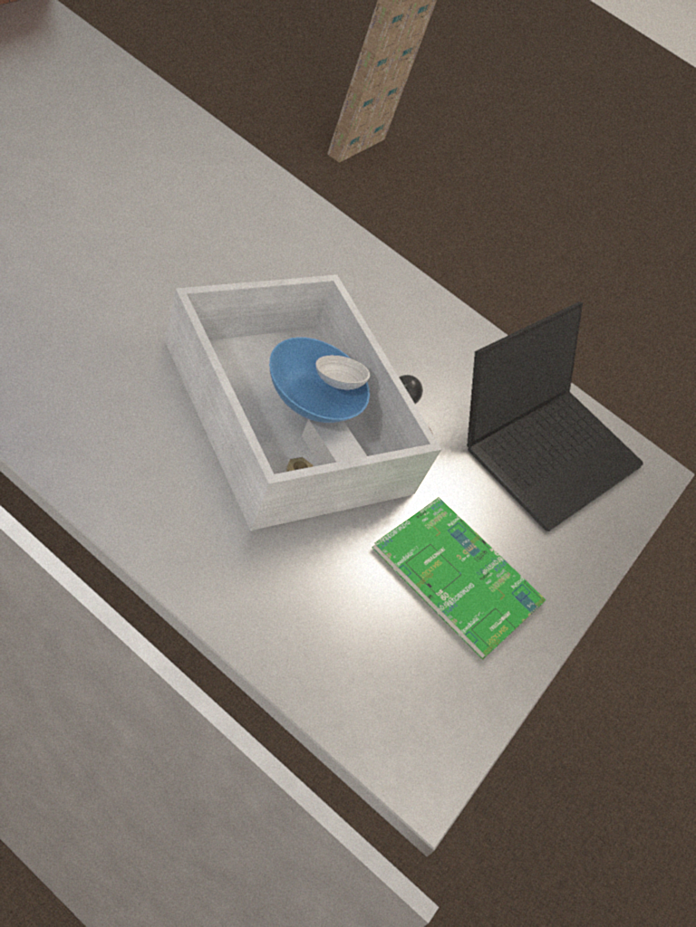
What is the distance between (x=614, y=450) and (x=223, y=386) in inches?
30.34

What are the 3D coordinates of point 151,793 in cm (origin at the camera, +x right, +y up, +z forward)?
(-25.1, -42.2, 122.8)

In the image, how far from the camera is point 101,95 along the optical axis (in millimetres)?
2020

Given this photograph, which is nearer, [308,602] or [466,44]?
[308,602]

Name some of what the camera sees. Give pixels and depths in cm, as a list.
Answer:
- laptop [542,423]: 177.6 cm

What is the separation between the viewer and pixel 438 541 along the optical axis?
152.8cm

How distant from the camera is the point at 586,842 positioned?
2.19m

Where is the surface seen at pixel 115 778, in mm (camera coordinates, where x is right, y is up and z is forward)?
(-309, -419, 1279)

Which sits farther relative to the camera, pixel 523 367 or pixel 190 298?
pixel 523 367

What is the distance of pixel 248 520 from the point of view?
1.45 m

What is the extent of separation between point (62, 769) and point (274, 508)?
1.594 feet

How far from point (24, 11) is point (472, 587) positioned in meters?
1.63

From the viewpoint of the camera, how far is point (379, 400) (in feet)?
5.30

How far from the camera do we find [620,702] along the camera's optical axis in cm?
245.6

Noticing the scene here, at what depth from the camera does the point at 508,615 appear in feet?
4.86

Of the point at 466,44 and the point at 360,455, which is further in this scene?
the point at 466,44

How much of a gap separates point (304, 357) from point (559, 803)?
4.193ft

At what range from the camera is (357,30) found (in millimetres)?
4279
